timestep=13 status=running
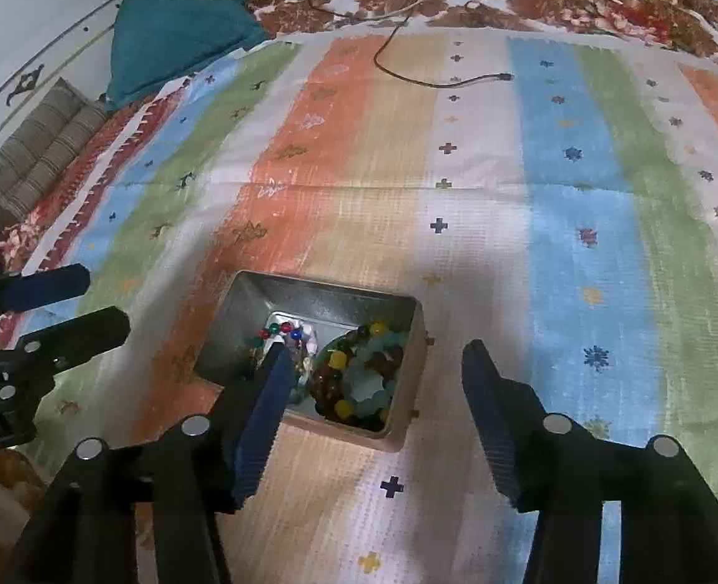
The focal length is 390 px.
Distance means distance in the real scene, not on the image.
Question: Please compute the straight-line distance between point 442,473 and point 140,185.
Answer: ~21.2 in

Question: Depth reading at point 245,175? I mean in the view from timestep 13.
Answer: ~17.2 in

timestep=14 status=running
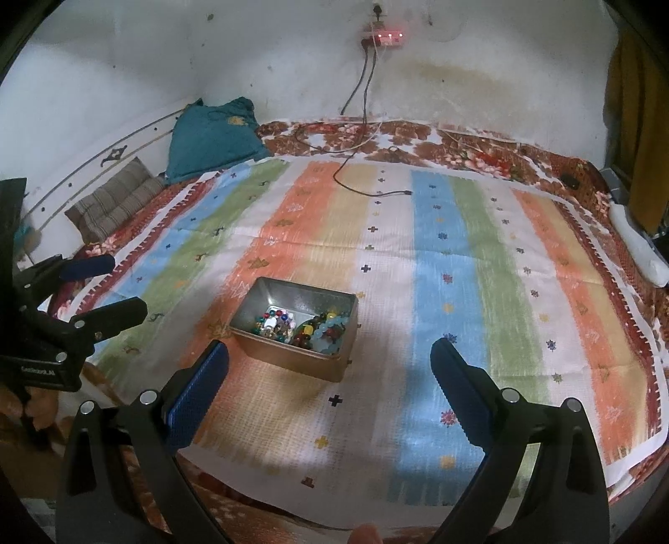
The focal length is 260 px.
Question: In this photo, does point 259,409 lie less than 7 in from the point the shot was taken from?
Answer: no

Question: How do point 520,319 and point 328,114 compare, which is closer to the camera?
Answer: point 520,319

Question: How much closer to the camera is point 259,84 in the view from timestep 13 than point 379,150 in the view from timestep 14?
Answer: 9.8 in

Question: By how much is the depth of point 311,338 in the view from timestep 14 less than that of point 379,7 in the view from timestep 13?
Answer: 12.6 in

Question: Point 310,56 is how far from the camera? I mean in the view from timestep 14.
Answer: ~31.6 in

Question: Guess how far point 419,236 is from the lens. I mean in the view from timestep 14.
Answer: ~19.1 in

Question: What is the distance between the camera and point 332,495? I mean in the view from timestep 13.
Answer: ~9.4 in

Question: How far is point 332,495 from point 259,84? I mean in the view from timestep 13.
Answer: ~24.0 in

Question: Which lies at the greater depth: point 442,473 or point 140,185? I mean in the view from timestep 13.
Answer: point 140,185

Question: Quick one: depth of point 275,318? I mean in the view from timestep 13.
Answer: ~12.7 in

